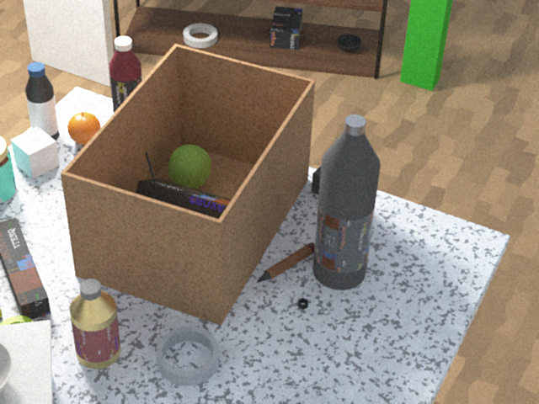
The photo places the spot at <198, 293> at a depth of one hundred fifty-five centimetres.
The distance from the marker at <287, 263> to the bottle at <94, 326> is thirty-six centimetres.
The spot at <313, 197> lies at a distance from the spot at <53, 98> of about fifty-one centimetres.
The camera sees the bottle at <94, 326> at a depth of one hundred forty-five centimetres.
In this image, the depth of the marker at <287, 263> is roughly one hundred sixty-six centimetres.
From the viewpoint of this photo, the spot at <173, 351> is one hundred fifty-four centimetres away.
